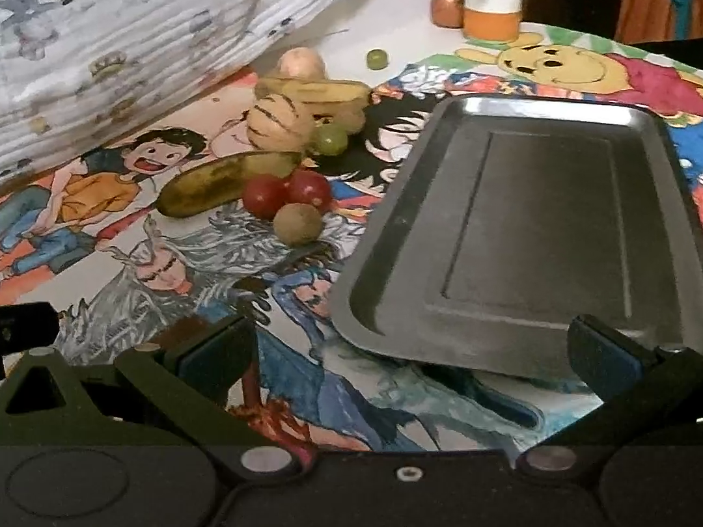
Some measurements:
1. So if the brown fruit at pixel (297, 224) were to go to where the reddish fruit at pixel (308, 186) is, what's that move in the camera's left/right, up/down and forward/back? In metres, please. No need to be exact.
Right by 0.00 metres, up by 0.02 metres, forward by 0.02 metres.
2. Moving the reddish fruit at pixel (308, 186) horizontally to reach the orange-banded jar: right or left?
Right.
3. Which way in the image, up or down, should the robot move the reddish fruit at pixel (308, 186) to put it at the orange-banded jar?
Up.
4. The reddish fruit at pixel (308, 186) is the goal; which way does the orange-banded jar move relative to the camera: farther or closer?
Closer.
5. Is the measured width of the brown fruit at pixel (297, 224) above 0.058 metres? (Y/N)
N.
